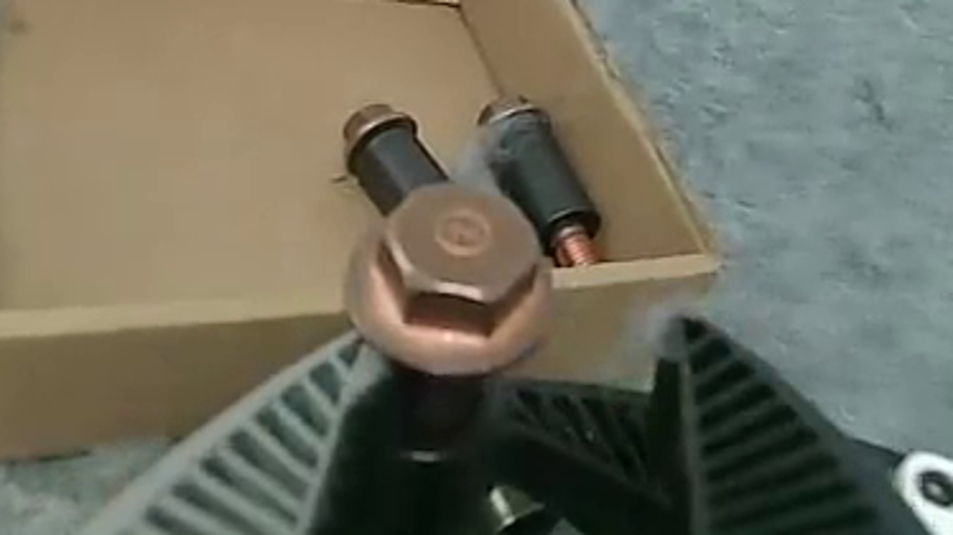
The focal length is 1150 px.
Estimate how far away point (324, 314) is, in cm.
22.1
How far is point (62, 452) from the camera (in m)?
0.230
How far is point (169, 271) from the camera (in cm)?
27.2
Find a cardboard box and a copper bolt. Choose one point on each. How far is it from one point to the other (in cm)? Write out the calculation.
Cardboard box: pixel (159, 26), depth ≈ 33.1 cm
Copper bolt: pixel (449, 276), depth ≈ 11.4 cm
Gap across the image ≈ 11.1 cm
Depth gap = 33.1 - 11.4 = 21.7 cm
Straight-line distance = √(gap across the image² + depth gap²) = √(11.1² + 21.7²) = 24.4 cm
